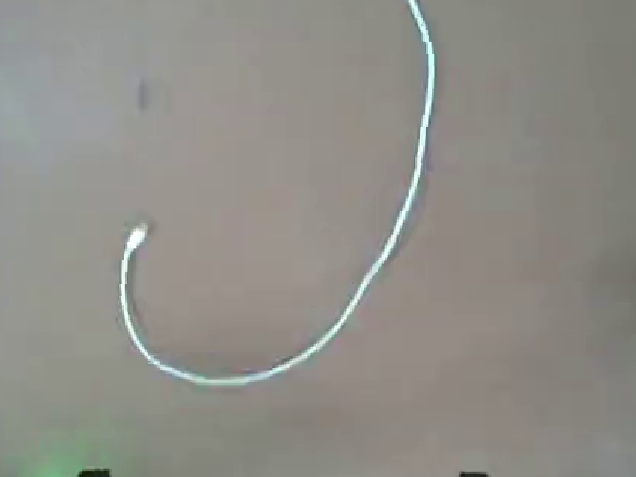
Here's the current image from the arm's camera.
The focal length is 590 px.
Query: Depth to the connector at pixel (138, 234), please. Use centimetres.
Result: 45.2 cm
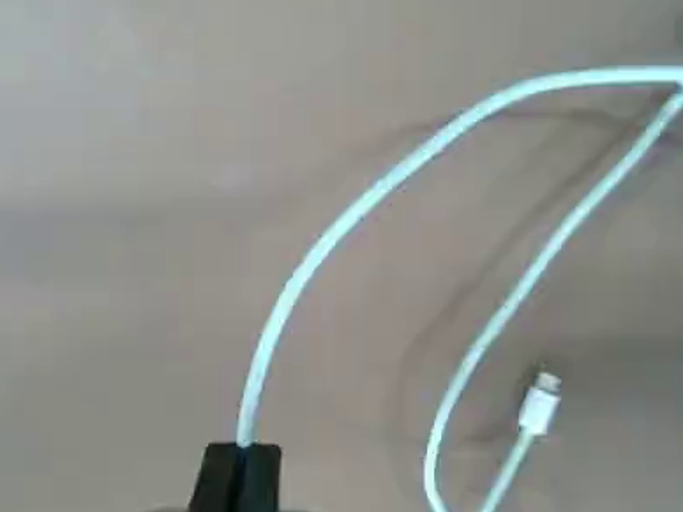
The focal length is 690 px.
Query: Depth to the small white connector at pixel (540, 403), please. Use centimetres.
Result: 26.2 cm
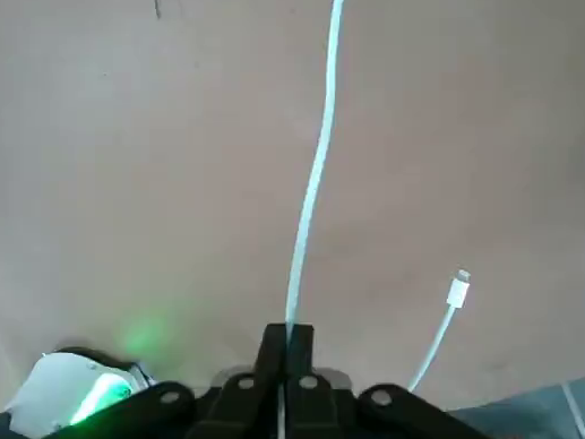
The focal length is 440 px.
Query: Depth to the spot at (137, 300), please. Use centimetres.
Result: 52.7 cm
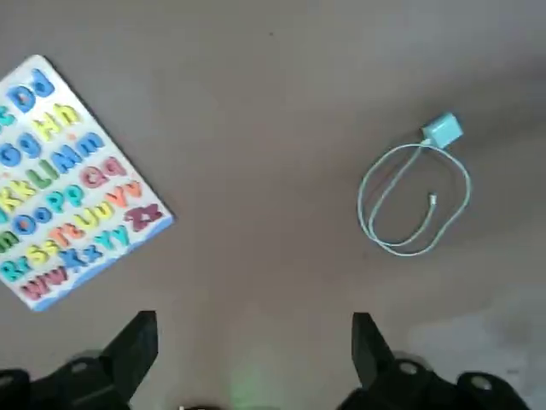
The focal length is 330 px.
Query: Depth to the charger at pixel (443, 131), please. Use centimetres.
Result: 51.4 cm
